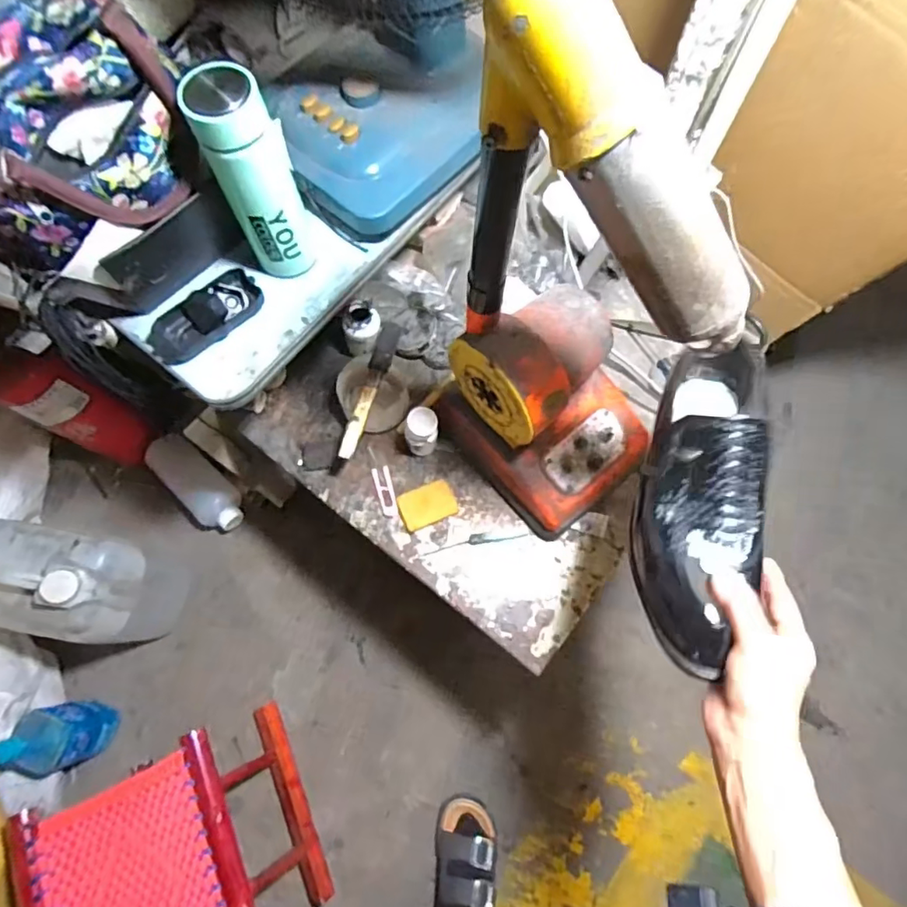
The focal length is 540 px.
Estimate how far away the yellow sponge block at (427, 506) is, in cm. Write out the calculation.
Edge pixels: (400, 516), (454, 494)
Real size ≈ 7.6 cm
Size in the image = √((454 - 400)² + (516 - 494)²) = 58 px
Distance from the camera = focal length · real size / size in the image = 540 · 7.6 / 58 = 70.8 cm
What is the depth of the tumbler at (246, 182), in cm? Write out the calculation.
Edge pixels: (202, 64), (307, 272)
Real size ≈ 22.1 cm
Size in the image = √((307 - 202)² + (272 - 64)²) = 233 px
Distance from the camera = focal length · real size / size in the image = 540 · 22.1 / 233 = 51.2 cm
